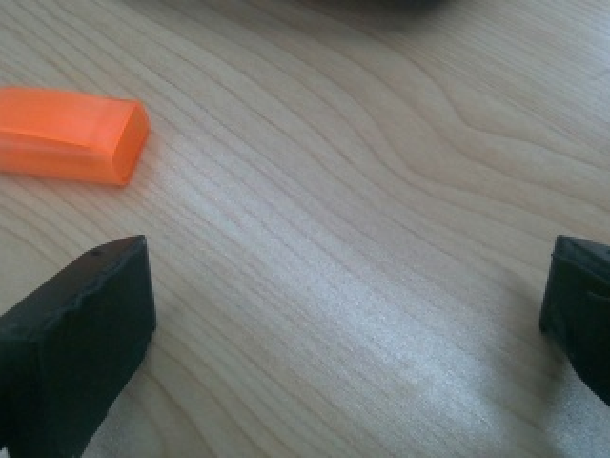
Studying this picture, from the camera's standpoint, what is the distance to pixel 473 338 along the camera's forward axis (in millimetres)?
95

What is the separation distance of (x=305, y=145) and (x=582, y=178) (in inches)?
3.08

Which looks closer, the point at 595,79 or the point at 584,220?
the point at 584,220

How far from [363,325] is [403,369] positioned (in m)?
0.013

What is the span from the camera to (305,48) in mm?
140

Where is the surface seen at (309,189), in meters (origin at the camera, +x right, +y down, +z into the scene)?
(0.001, -0.011, 0.114)

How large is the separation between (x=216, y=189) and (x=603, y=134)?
115mm

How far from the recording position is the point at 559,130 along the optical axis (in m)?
0.122

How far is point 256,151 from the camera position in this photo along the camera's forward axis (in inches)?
4.74

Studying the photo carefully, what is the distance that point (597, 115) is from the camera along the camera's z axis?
125 millimetres

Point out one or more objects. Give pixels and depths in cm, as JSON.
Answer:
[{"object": "highlighter", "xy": [50, 134], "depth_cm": 10.7}]

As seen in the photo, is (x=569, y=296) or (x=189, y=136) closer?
(x=569, y=296)

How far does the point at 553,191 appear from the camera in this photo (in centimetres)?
11.3

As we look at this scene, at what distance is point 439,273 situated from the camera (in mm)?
102

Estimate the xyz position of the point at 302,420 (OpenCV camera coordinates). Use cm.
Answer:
(-0.1, 4.1, 8.8)

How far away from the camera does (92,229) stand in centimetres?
10.9

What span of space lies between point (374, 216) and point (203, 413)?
0.205 ft

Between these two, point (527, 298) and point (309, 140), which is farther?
point (309, 140)
